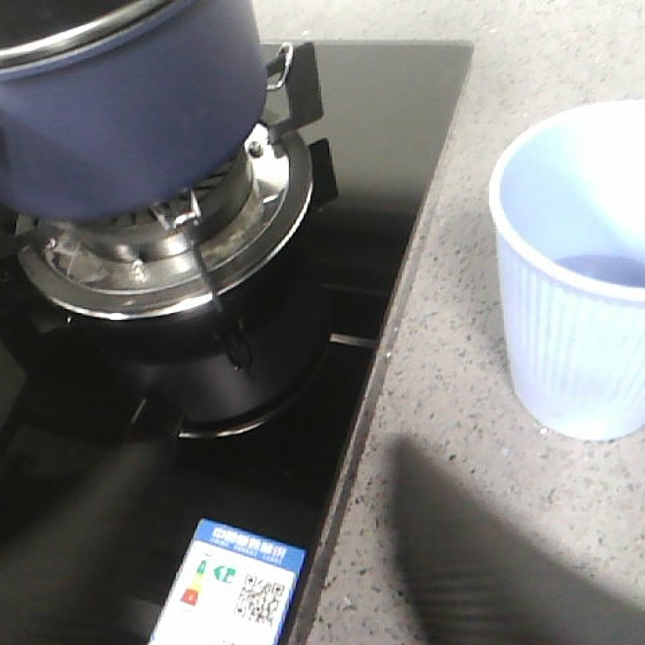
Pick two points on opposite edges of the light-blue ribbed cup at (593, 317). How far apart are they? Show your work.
True size ≈ 12.6 cm
Edge pixels: (593, 105), (593, 440)
Apparent size = 440 - 105 = 335 px
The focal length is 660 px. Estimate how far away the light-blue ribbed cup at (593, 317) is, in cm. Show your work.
Depth = focal length × true size / apparent size = 660 × 12.6 / 335 = 24.8 cm
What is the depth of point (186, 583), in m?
0.26
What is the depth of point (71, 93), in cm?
25.5
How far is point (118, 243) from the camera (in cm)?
34.8
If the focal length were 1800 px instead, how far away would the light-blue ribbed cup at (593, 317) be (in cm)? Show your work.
Depth = focal length × true size / apparent size = 1800 × 12.6 / 335 = 67.7 cm
